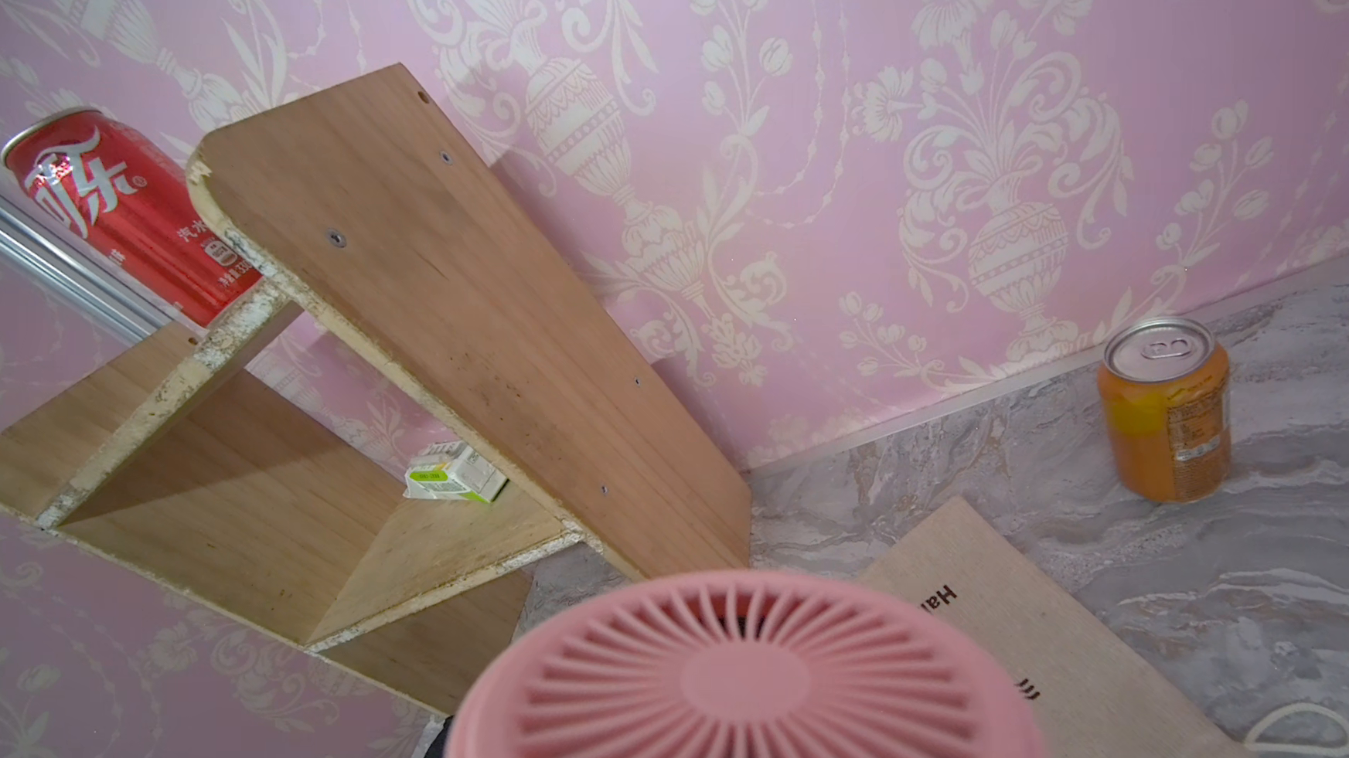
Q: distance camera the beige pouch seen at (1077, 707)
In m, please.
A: 0.328 m.
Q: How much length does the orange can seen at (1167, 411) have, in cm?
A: 11.9 cm.
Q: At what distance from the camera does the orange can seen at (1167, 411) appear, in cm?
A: 31.3 cm.
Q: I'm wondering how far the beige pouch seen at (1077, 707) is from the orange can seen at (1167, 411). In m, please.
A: 0.180 m.
